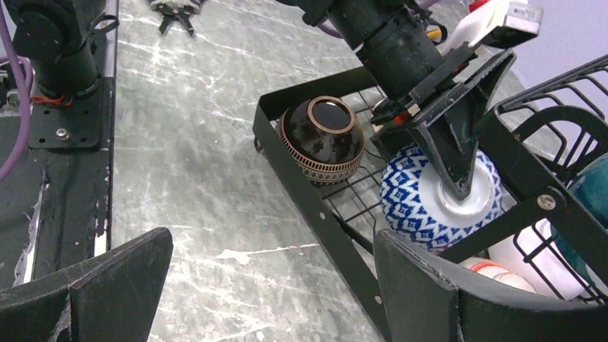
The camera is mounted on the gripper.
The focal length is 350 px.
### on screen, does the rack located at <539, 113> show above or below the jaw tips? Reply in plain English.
In the camera image, the rack located at <539, 113> is above the jaw tips.

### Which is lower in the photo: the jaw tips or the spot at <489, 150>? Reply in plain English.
In the photo, the jaw tips appear lower than the spot at <489, 150>.

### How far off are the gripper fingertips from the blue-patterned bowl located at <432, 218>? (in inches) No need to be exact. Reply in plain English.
It's 8 inches.

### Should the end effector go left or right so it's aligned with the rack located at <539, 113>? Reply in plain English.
Hmm, right.

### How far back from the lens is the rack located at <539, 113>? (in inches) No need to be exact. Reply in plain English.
It's about 7 inches away.

